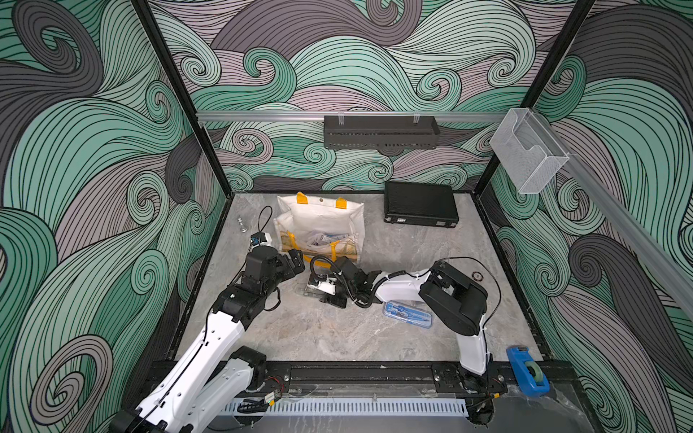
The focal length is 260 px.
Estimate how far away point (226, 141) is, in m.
1.081
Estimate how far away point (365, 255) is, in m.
1.024
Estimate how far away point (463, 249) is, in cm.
103.7
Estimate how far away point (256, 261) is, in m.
0.555
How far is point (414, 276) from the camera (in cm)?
56.7
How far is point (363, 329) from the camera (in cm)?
84.2
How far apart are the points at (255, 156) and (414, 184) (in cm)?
74.0
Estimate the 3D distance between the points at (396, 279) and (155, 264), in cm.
71.9
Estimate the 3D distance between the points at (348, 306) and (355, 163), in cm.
60.8
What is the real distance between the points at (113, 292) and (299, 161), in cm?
77.1
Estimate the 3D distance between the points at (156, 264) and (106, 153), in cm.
34.6
